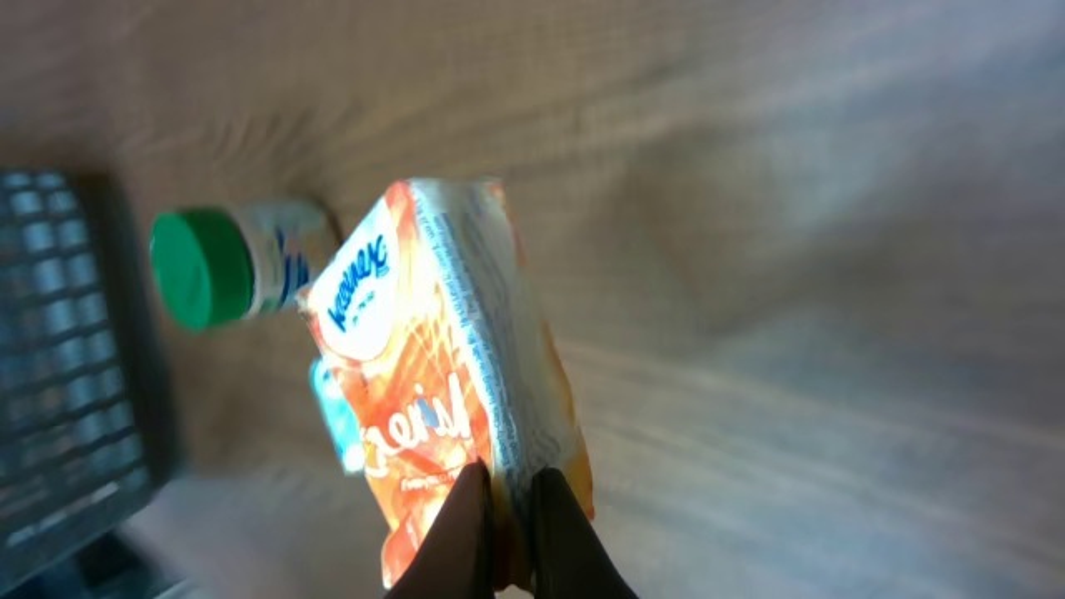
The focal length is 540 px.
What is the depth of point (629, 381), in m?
0.244
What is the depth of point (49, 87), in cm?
56.4
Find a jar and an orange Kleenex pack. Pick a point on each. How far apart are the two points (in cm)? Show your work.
Jar: pixel (238, 257), depth: about 28.3 cm
Orange Kleenex pack: pixel (430, 333), depth: about 9.1 cm
Gap in the image plane: about 13.8 cm
Depth gap = 28.3 - 9.1 = 19.2 cm
Total distance = sqrt(gap in the image plane^2 + depth gap^2) = sqrt(13.8^2 + 19.2^2) = 23.6 cm
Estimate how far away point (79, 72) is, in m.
0.513
